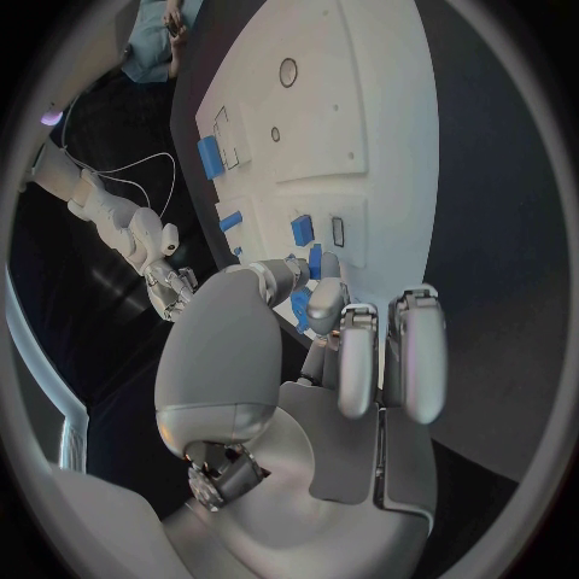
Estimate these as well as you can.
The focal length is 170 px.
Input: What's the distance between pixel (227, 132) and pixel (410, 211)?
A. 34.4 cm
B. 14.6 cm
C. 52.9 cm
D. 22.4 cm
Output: D
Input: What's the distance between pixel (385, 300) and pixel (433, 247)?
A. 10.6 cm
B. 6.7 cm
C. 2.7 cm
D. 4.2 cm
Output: B
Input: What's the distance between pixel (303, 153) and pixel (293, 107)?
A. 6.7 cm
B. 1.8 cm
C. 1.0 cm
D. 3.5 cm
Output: D
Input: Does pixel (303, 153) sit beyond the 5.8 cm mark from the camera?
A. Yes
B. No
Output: A
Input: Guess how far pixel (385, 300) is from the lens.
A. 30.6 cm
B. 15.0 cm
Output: B
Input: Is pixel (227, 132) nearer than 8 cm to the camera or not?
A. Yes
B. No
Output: B
